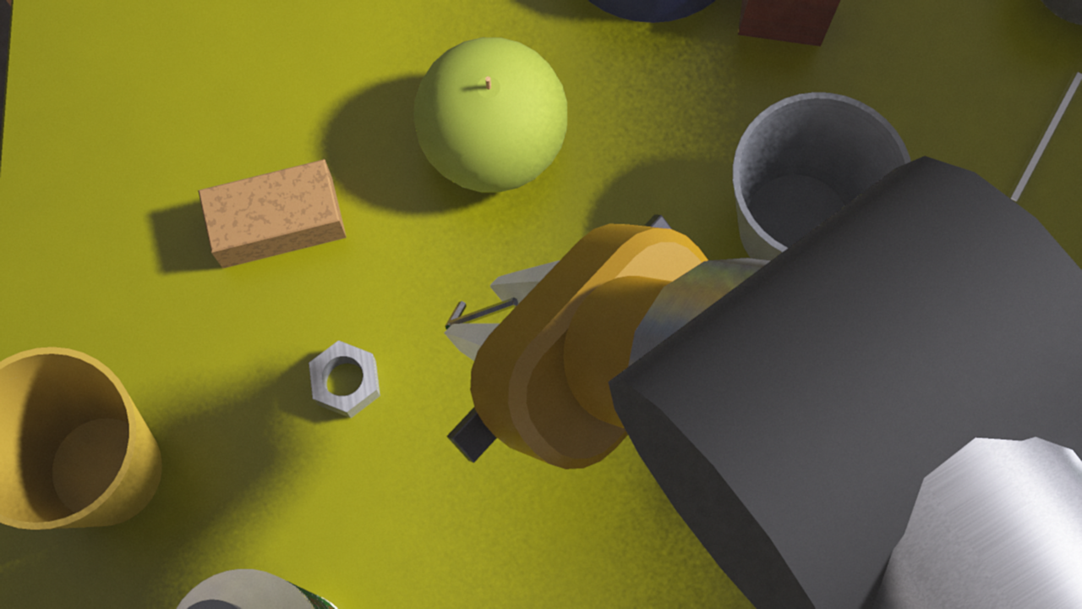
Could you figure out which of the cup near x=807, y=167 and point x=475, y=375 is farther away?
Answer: the cup near x=807, y=167
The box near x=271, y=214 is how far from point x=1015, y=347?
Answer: approx. 453 mm
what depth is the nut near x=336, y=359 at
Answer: approx. 753 mm
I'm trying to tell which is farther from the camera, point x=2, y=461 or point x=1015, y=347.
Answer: point x=2, y=461
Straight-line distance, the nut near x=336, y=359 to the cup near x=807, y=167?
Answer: approx. 264 mm
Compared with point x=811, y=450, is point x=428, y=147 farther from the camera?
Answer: yes
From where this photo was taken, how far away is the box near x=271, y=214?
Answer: approx. 755 mm
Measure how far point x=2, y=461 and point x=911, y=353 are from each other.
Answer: approx. 470 mm
